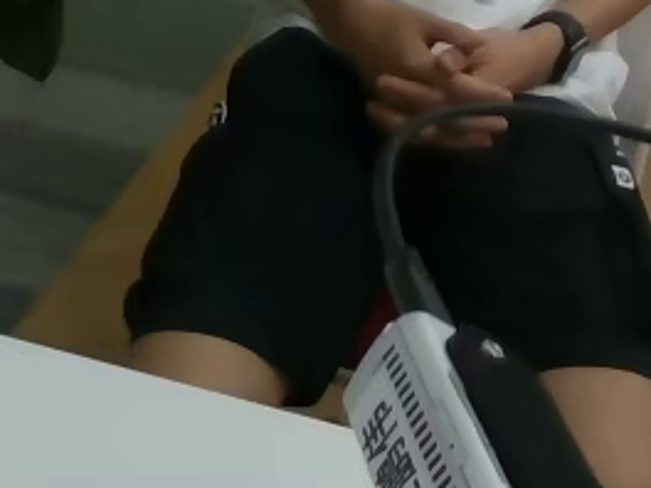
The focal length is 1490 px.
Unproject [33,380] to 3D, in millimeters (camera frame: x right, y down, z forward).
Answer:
(-137, 64, 691)

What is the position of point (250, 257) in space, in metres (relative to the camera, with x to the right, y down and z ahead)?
(-0.054, 0.010, 1.089)

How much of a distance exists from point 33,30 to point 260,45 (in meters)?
0.33

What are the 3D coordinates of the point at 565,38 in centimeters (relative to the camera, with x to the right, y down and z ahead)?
(18.2, -15.7, 117.6)

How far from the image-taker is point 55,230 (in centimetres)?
209.0

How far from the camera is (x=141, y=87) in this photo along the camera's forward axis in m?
2.50

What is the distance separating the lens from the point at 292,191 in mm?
1136

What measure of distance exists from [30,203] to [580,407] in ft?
4.21

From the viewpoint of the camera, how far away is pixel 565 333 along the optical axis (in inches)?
41.55

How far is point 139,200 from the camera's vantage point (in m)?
2.18

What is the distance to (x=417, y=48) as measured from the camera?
3.749ft

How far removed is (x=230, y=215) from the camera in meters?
1.11

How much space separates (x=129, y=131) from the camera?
2358mm

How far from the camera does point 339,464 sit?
2.214ft
